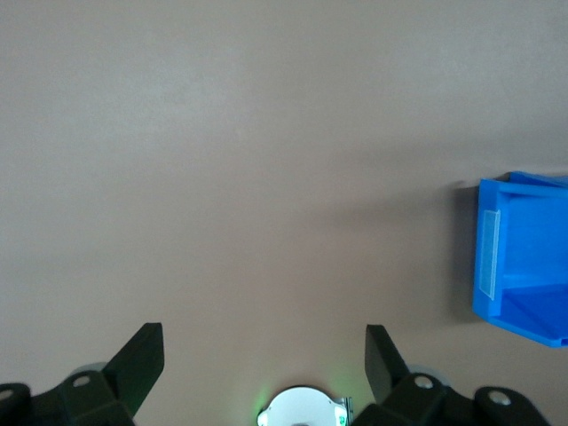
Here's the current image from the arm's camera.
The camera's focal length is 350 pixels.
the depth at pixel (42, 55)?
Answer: Maybe 0.542 m.
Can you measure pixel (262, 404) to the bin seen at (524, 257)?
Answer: Estimated: 0.580 m.
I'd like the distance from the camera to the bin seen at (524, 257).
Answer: About 0.618 m.
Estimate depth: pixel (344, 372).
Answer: Depth: 0.686 m.
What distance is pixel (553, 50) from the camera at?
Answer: Its depth is about 0.530 m.
